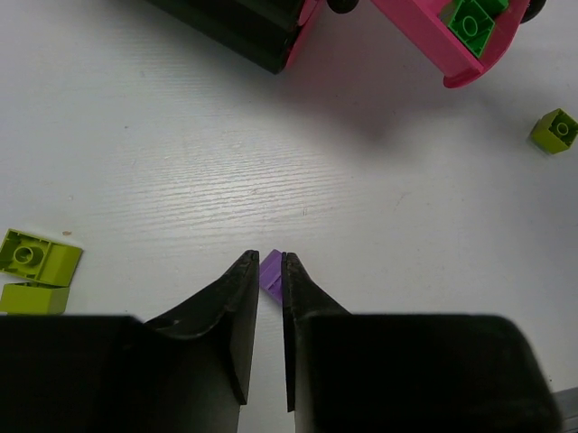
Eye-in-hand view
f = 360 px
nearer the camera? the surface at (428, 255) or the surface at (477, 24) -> The surface at (477, 24).
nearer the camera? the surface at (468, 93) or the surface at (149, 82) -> The surface at (149, 82).
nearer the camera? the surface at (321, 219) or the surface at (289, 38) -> The surface at (289, 38).
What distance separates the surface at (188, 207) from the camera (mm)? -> 306 millimeters.
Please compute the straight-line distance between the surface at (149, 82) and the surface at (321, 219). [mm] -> 198 millimeters.
